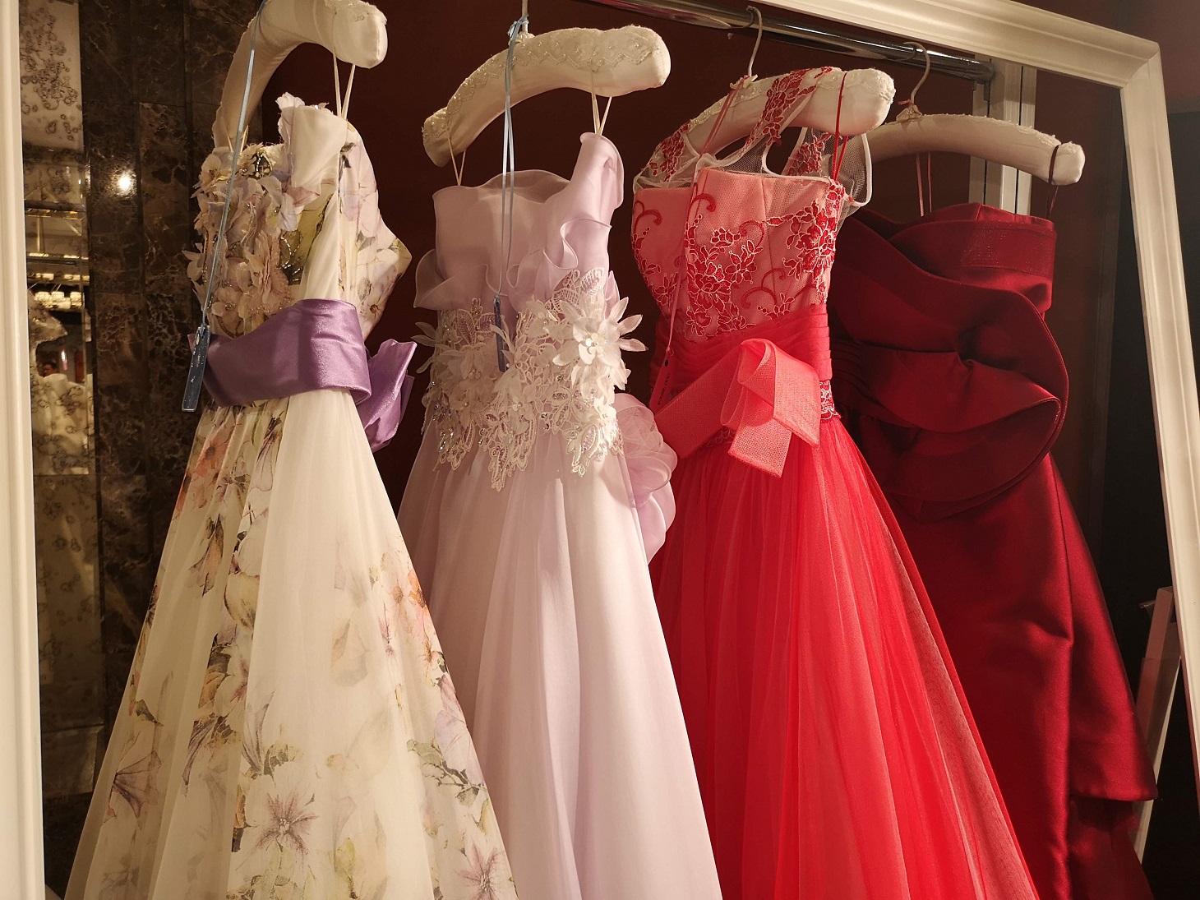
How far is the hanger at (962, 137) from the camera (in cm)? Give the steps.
Edges: (867, 132), (1084, 161)
Real span: about 26.0 cm
Apparent span = sqrt((1084 - 867)^2 + (161 - 132)^2) = 219 px
Focal length: about 940 px
Distance from the camera = focal length * real span / apparent span = 940 * 26.0 / 219 = 111.6 cm
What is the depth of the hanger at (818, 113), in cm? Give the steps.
Edges: (689, 124), (894, 96)
Real span: about 22.3 cm
Apparent span = sqrt((894 - 689)^2 + (124 - 96)^2) = 207 px
Distance from the camera = focal length * real span / apparent span = 940 * 22.3 / 207 = 101.3 cm
